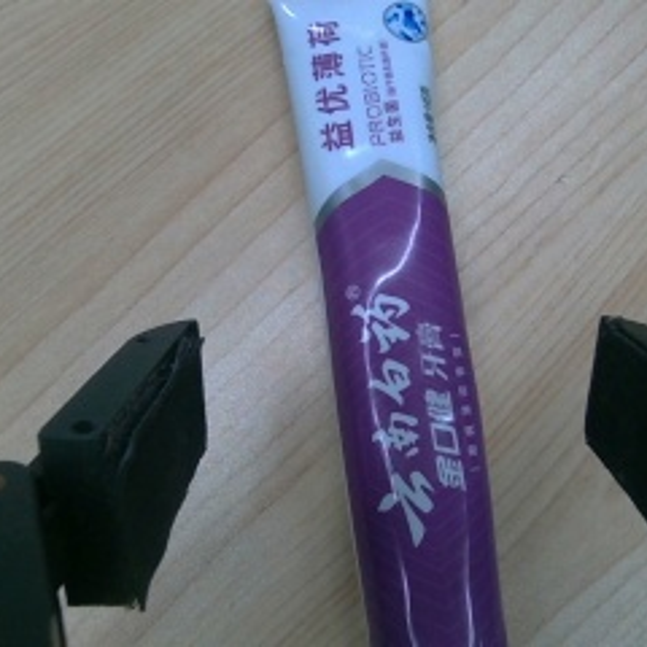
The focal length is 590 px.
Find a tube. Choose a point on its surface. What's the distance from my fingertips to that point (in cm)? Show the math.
Where the fingertips would meet: pixel (387, 362), depth ~ 11.4 cm
Tube: pixel (354, 41), depth ~ 15.1 cm
Forward = object depth - fingertip depth = 15.1 - 11.4 = 3.7 cm
Right of the fingertips ~ -0.5 cm
Down from the fingertips ~ -8.0 cm
Straight-line distance = sqrt(forward**2 + right**2 + down**2) = sqrt(3.7**2 + (-0.5)**2 + (-8.0)**2) = 8.8 cm
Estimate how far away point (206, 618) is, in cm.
14.5
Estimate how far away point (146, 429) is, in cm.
7.5
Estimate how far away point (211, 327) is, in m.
0.156
